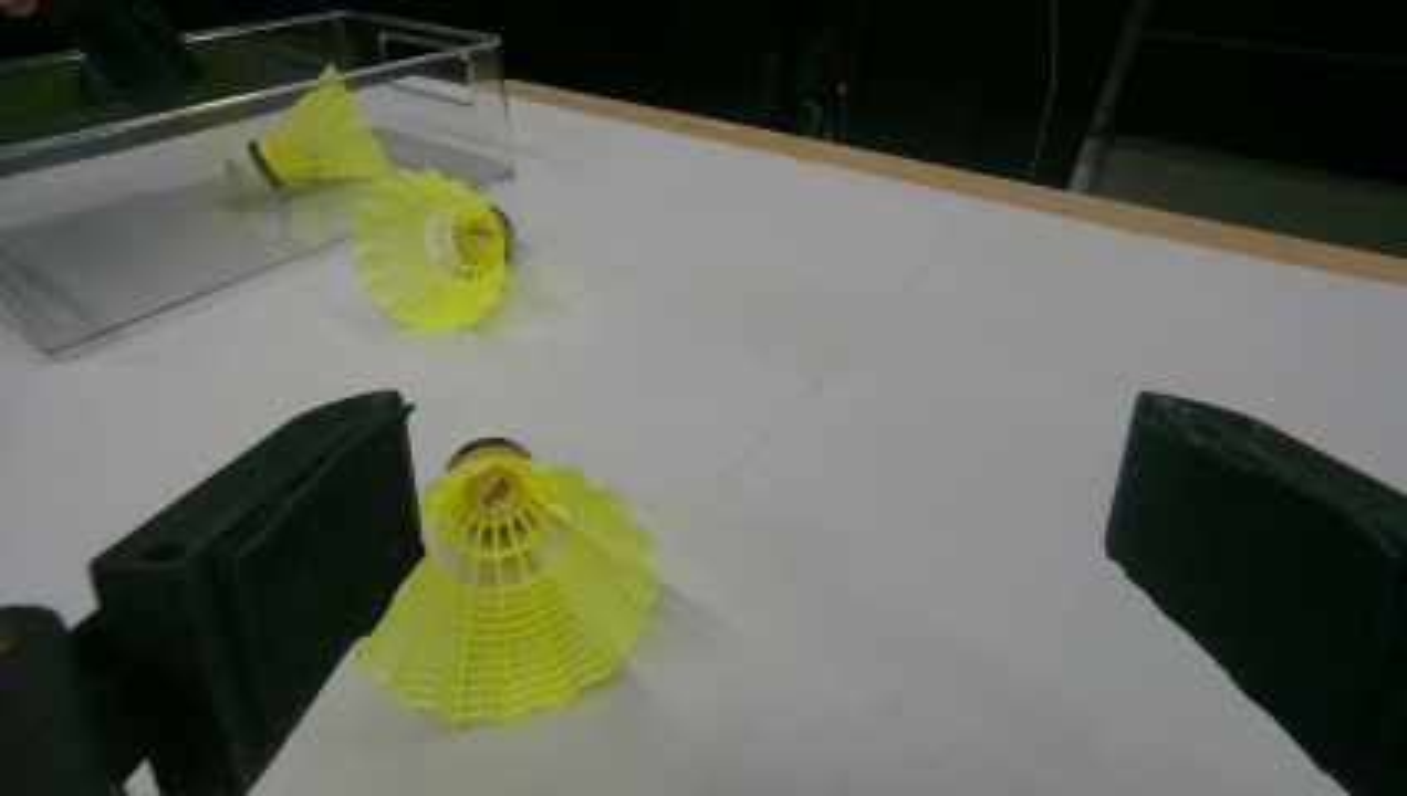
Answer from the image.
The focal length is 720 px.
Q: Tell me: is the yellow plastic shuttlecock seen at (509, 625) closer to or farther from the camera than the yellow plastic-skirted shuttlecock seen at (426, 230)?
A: Closer
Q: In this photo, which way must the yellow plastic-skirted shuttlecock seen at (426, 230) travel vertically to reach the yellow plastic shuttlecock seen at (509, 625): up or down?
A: Down
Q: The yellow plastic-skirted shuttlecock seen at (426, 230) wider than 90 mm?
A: No
